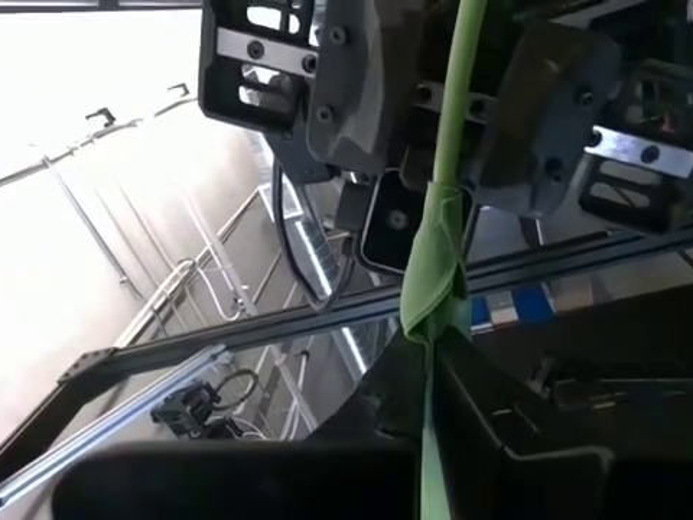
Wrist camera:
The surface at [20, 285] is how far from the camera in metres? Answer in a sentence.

It's 2.16 m away.

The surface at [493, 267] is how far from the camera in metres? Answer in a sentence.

It's 0.55 m away.

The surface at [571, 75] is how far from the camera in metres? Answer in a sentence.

It's 0.13 m away.

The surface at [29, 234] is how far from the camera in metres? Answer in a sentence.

It's 2.25 m away.

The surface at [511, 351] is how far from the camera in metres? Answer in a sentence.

It's 2.84 m away.

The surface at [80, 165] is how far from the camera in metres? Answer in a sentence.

It's 2.59 m away.

